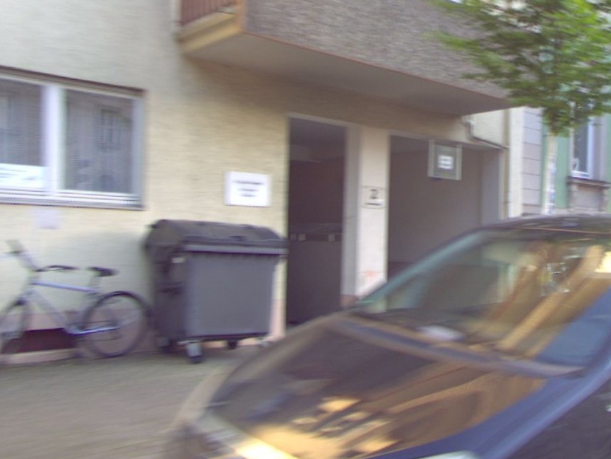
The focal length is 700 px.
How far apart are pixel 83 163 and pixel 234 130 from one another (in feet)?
5.86

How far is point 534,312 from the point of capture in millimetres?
4178

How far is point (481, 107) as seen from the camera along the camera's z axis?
1094cm

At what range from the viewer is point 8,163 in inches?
297

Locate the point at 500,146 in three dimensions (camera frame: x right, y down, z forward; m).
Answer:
(3.45, -1.40, 12.07)

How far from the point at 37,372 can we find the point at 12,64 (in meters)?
2.93

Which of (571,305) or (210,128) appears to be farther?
(210,128)

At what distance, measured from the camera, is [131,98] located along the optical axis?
27.8ft

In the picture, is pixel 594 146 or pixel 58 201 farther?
pixel 594 146

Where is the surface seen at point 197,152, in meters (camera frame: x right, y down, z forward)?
(-1.24, -0.87, 8.57)

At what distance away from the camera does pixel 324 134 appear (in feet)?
47.3

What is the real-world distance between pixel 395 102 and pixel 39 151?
16.3 feet

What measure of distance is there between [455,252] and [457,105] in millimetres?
7564

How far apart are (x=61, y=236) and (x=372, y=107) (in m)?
4.65

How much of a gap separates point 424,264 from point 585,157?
488 inches

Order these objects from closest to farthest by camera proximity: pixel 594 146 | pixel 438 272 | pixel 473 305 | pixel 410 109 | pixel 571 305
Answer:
pixel 438 272 < pixel 473 305 < pixel 571 305 < pixel 410 109 < pixel 594 146

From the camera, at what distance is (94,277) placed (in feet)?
25.2

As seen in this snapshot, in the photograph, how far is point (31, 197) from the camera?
756cm

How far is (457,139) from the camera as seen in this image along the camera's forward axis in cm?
1160

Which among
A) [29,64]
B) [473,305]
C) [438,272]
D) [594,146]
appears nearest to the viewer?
[438,272]

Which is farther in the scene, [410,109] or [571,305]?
[410,109]

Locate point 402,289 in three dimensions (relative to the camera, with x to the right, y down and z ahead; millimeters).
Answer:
(513, 301, 3603)

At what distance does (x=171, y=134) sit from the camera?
27.5 ft
